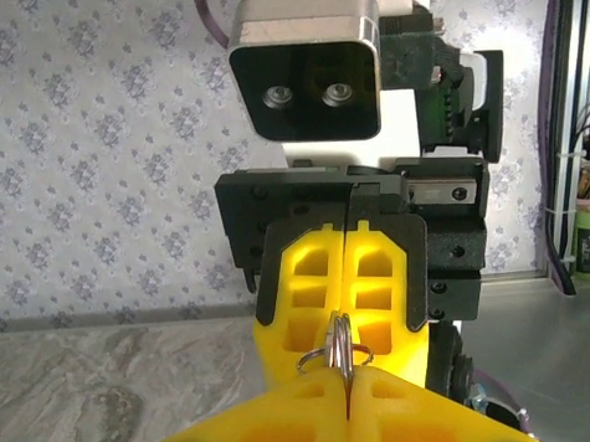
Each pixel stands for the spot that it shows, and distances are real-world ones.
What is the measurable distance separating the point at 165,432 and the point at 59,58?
52.4 centimetres

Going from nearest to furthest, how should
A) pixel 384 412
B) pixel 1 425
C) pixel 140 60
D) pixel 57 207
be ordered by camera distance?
pixel 384 412 < pixel 1 425 < pixel 140 60 < pixel 57 207

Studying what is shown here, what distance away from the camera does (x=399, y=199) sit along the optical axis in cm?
16.2

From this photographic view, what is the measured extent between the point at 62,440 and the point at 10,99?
0.479 metres

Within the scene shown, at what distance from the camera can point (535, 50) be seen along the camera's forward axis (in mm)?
637

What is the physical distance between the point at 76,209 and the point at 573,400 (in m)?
0.748

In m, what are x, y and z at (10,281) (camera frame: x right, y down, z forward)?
(-0.481, 0.102, 0.869)

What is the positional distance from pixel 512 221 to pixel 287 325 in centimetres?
68.9

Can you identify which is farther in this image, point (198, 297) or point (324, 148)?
point (198, 297)

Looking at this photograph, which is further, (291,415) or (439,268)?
(439,268)

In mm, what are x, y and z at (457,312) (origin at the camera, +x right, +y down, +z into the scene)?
(67, 38, 196)

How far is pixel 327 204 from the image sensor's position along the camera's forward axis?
171 mm

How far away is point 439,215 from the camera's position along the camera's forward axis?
18.5 centimetres

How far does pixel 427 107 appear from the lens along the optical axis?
0.911ft

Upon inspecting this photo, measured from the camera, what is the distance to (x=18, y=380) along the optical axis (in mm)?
698

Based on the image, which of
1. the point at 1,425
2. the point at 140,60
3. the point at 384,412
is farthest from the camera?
the point at 140,60

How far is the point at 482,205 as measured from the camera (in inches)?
7.09

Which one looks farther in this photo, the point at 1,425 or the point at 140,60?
the point at 140,60

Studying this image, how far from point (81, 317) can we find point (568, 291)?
804mm

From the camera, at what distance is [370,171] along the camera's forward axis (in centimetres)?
18.8

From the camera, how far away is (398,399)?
7.5 centimetres

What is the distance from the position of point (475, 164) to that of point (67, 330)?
0.776 m

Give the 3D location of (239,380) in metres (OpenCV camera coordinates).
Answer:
(-0.070, 0.204, 0.633)
